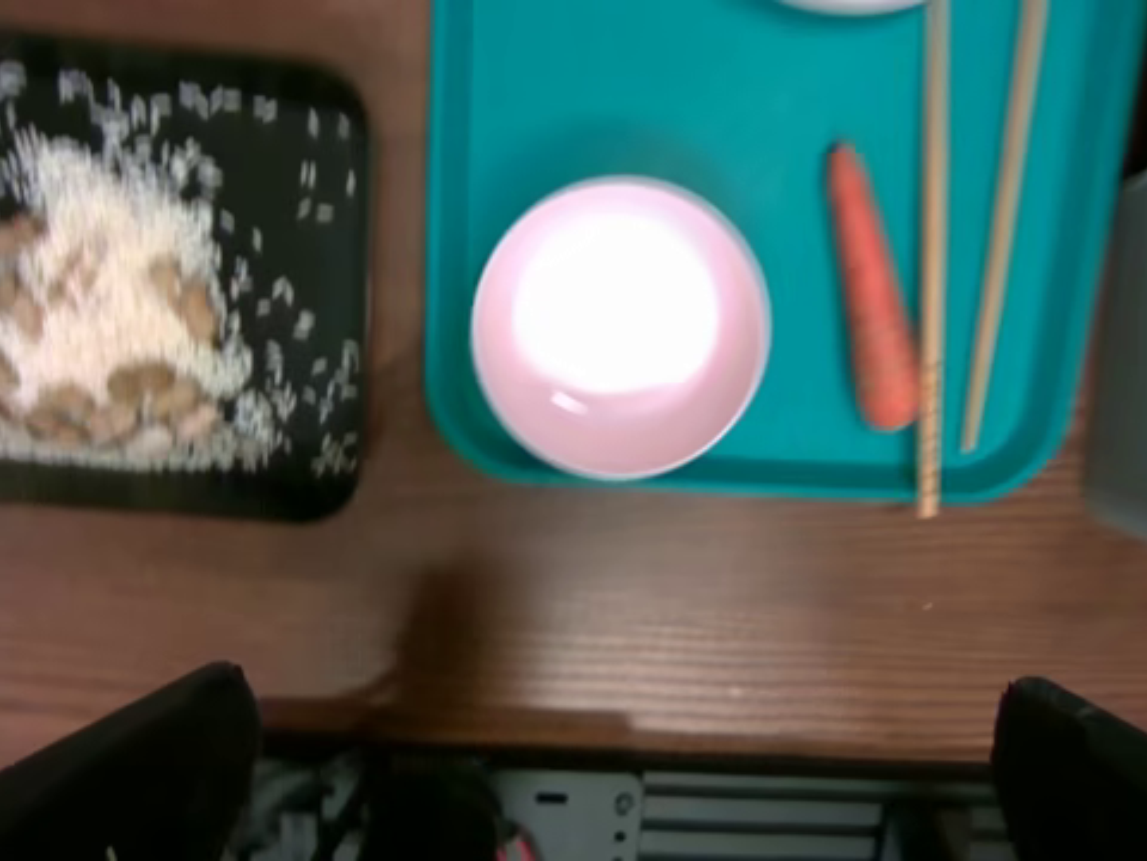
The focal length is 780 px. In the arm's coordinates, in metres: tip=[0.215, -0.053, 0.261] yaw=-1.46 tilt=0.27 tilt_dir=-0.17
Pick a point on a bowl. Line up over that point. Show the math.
Bowl: at (622, 300)
Spot straight below the gripper: (583, 397)
Offset right in the picture: about 0.017 m
Offset up in the picture: about 0.043 m
Picture right, in the arm's axes = (cos(yaw), sin(yaw)) = (cos(-1.46), sin(-1.46)) = (0.111, -0.994)
Picture up, in the arm's axes = (-sin(yaw), cos(yaw)) = (0.994, 0.111)
Move = offset right * picture right + offset up * picture up = 0.017 * (0.111, -0.994) + 0.043 * (0.994, 0.111) = (0.045, -0.012) m
Goal = tip + move = (0.215, -0.053) + (0.045, -0.012) = (0.260, -0.065) m
Distance to move = sqrt(0.045^2 + (-0.012)^2) = 0.047 m
Lined up already (within 0.02 m)? 0.047 >= 0.02, so no
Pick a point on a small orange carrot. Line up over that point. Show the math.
Small orange carrot: at (882, 357)
Spot straight below the gripper: (583, 397)
Offset right in the picture: about 0.132 m
Offset up in the picture: about 0.019 m
Picture right, in the arm's axes = (cos(yaw), sin(yaw)) = (cos(-1.46), sin(-1.46)) = (0.111, -0.994)
Picture up, in the arm's axes = (-sin(yaw), cos(yaw)) = (0.994, 0.111)
Move = offset right * picture right + offset up * picture up = 0.132 * (0.111, -0.994) + 0.019 * (0.994, 0.111) = (0.034, -0.129) m
Goal = tip + move = (0.215, -0.053) + (0.034, -0.129) = (0.249, -0.182) m
Distance to move = sqrt(0.034^2 + (-0.129)^2) = 0.133 m
Lined up already (within 0.02 m)? 0.133 >= 0.02, so no
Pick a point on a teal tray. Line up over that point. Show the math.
Teal tray: at (703, 94)
Spot straight below the gripper: (583, 397)
Offset right in the picture: about 0.053 m
Offset up in the picture: about 0.132 m
Picture right, in the arm's axes = (cos(yaw), sin(yaw)) = (cos(-1.46), sin(-1.46)) = (0.111, -0.994)
Picture up, in the arm's axes = (-sin(yaw), cos(yaw)) = (0.994, 0.111)
Move = offset right * picture right + offset up * picture up = 0.053 * (0.111, -0.994) + 0.132 * (0.994, 0.111) = (0.137, -0.038) m
Goal = tip + move = (0.215, -0.053) + (0.137, -0.038) = (0.352, -0.091) m
Distance to move = sqrt(0.137^2 + (-0.038)^2) = 0.142 m
Lined up already (within 0.02 m)? 0.142 >= 0.02, so no
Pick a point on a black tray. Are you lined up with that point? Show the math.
Black tray: at (316, 252)
Spot straight below the gripper: (583, 397)
Offset right in the picture: about -0.117 m
Offset up in the picture: about 0.063 m
Picture right, in the arm's axes = (cos(yaw), sin(yaw)) = (cos(-1.46), sin(-1.46)) = (0.111, -0.994)
Picture up, in the arm's axes = (-sin(yaw), cos(yaw)) = (0.994, 0.111)
Move = offset right * picture right + offset up * picture up = -0.117 * (0.111, -0.994) + 0.063 * (0.994, 0.111) = (0.050, 0.123) m
Goal = tip + move = (0.215, -0.053) + (0.050, 0.123) = (0.265, 0.070) m
Distance to move = sqrt(0.050^2 + 0.123^2) = 0.133 m
Lined up (within 0.02 m)? 0.133 >= 0.02, so no
